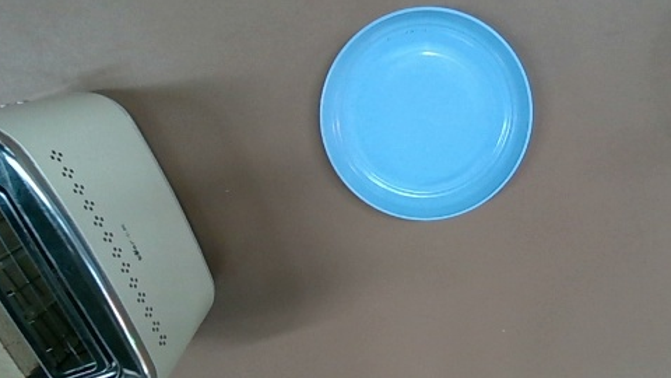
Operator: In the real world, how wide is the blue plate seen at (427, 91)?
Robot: 0.198 m or so.
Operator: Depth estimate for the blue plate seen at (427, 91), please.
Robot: Close to 0.512 m.
